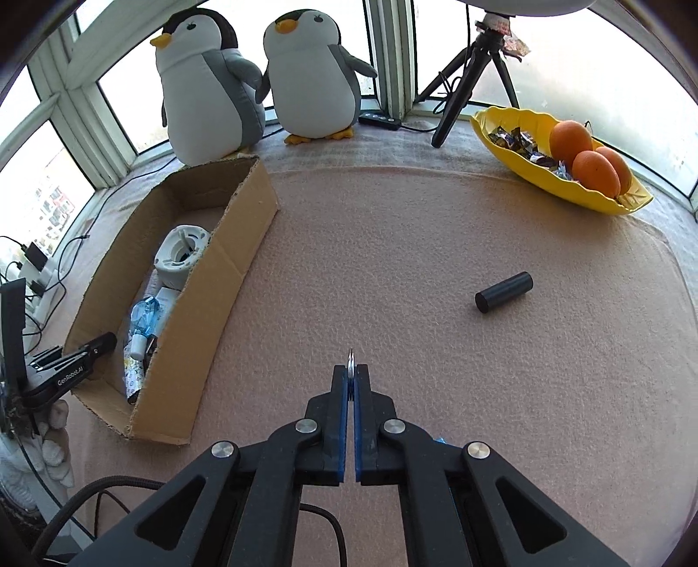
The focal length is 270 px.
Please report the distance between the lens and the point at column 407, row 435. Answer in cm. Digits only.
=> 7.3
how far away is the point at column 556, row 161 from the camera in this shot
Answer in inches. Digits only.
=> 10.2
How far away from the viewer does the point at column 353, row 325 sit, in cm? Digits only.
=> 19.8
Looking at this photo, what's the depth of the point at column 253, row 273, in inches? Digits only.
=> 9.3
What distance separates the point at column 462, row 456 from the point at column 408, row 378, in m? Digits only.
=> 0.111
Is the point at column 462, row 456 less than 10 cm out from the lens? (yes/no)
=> yes
